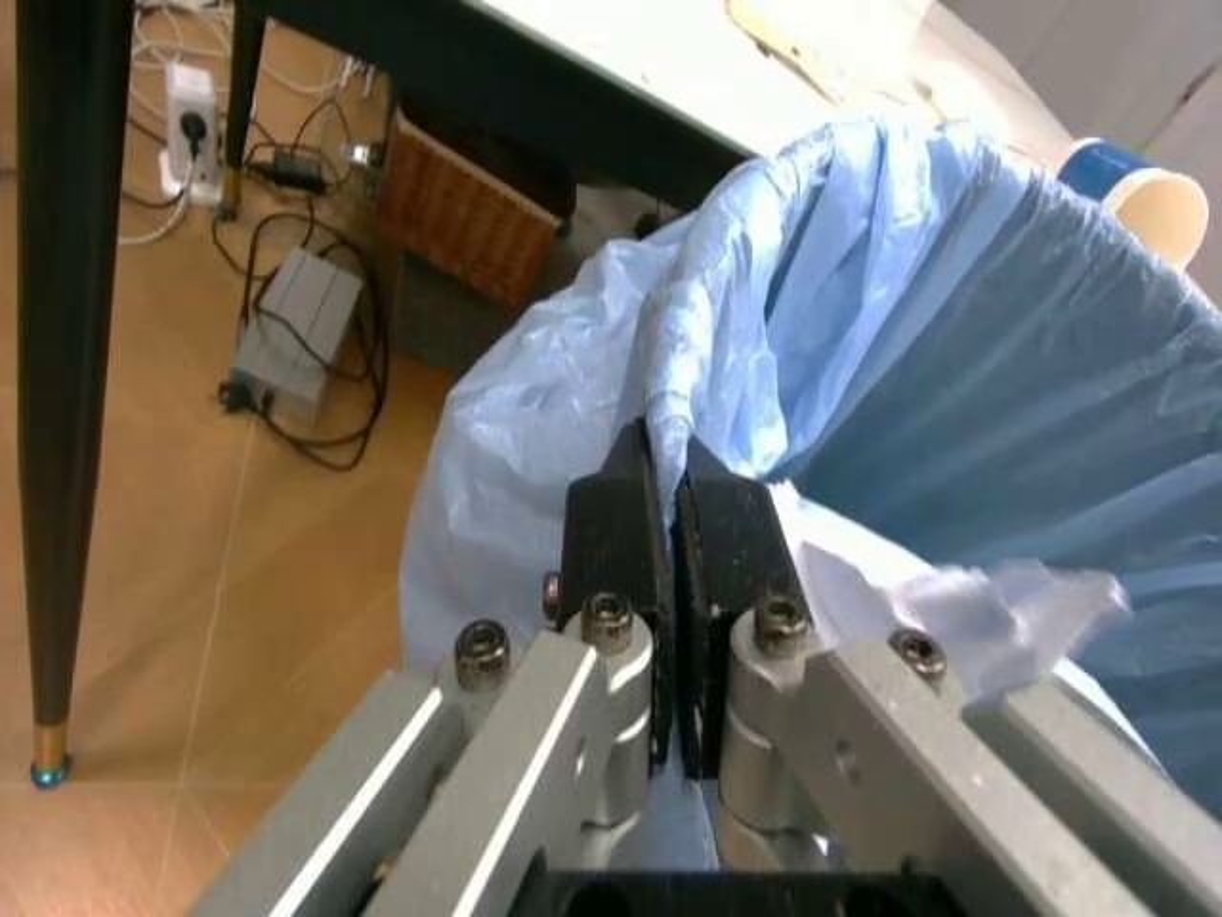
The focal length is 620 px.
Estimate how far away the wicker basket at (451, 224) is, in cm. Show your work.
Real size ≈ 17.5 cm
Edge pixels: (428, 261), (486, 172)
Apparent size = √((486 - 428)² + (261 - 172)²) = 106 px
Distance from the camera = focal length × real size / apparent size = 620 × 17.5 / 106 = 102.4 cm
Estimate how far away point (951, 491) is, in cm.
23.9
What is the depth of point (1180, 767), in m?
0.20
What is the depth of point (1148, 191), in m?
0.52
